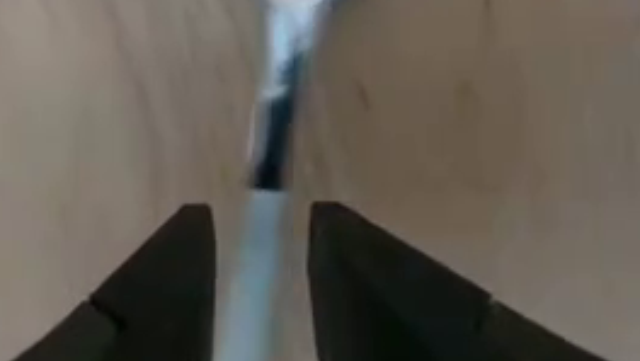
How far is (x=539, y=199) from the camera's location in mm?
122

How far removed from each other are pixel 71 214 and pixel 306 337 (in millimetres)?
43

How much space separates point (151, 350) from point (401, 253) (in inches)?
1.35

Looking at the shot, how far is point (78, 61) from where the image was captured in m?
0.120

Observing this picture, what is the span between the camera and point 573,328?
0.127m

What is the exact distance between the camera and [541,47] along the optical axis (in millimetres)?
116

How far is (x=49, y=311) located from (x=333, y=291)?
6.2cm

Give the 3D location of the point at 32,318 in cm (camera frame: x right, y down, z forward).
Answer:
(-5.0, 2.4, 13.3)

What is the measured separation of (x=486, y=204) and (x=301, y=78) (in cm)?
3.3

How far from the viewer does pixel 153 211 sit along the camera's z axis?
4.97 inches

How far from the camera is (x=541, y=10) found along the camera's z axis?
0.377 ft

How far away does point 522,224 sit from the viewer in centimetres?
12.4

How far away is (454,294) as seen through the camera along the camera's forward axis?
8.1 centimetres

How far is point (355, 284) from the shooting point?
8.6cm

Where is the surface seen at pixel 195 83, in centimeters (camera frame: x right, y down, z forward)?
(-1.9, -1.5, 12.0)

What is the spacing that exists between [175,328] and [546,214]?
2.78 inches

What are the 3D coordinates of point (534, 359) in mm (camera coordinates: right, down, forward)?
(17, 14, 69)

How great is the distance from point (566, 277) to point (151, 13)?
7.3 cm
